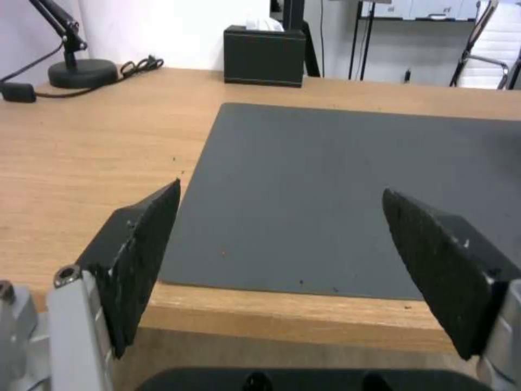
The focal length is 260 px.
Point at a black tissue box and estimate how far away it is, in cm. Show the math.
Location: (259, 57)
Opposite edges: (224, 53), (303, 59)
Size in pixels = √((303 − 224)² + (59 − 53)²) = 79 px
Physical size ≈ 19.5 cm
Distance = focal length × physical size ÷ size in pixels = 260 × 19.5 ÷ 79 = 64.2 cm
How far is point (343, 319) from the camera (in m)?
0.20
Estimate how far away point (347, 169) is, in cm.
36.2
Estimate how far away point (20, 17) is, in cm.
72.1
